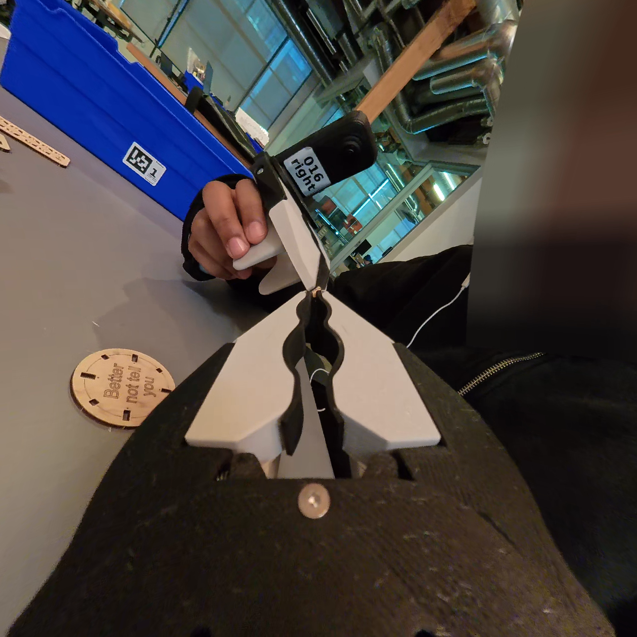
Distance from camera: which is greater, point (435,60) or point (63,489)?
1. point (63,489)
2. point (435,60)
2
How far is point (63,489) to point (454,206)?
1. 3.49 m
2. 6.74 m
3. 13.03 m
4. 1.80 m
1
Which is farther from the spot the photo was taken from, point (373,244) or point (324,404)?
1. point (373,244)
2. point (324,404)
1
Say the depth of point (399,24).
1. 12.37 m
2. 24.95 m
3. 6.13 m
4. 3.04 m
4
Point (454,206) and point (29,105): which one is nearer to the camera?
1. point (29,105)
2. point (454,206)
1
Kindly provide the distance between point (324,404) and point (435,60).
1. 7.39 m
2. 1.53 m
3. 3.36 m
4. 16.22 m
3
What's the straight distance from point (373,244) over to point (29,105)?
1. 2.78 m
2. 4.53 m
2
